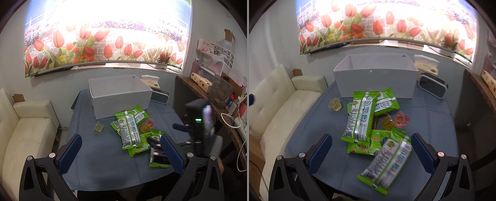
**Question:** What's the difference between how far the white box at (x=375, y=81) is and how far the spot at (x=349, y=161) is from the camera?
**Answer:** about 10.1 centimetres

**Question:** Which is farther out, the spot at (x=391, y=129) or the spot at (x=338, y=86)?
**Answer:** the spot at (x=338, y=86)

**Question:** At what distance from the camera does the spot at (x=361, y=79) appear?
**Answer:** about 30.7 centimetres

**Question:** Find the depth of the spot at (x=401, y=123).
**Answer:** about 25.5 centimetres

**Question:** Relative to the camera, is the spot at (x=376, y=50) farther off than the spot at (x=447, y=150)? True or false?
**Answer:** true

